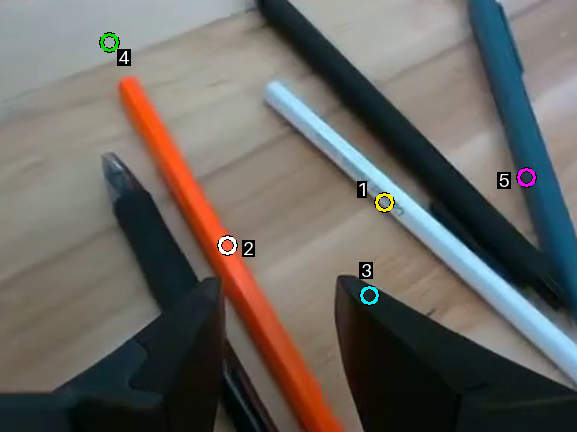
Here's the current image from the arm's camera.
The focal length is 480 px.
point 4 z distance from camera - 15.7 cm
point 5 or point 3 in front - Point 3
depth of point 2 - 12.6 cm
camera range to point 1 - 14.6 cm
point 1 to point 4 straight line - 10.6 cm
